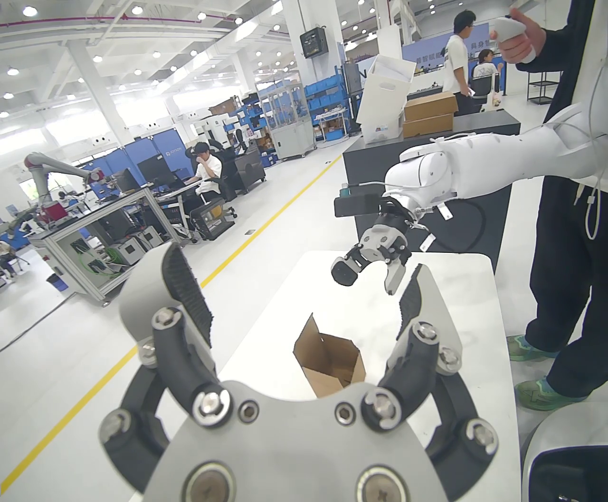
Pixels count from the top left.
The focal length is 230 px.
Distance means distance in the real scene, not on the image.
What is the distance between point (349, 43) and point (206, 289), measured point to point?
7.45 meters
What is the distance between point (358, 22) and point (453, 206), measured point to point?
7.38 meters
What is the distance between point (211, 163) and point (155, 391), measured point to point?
3.77 meters
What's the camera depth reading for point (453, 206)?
1.08 meters
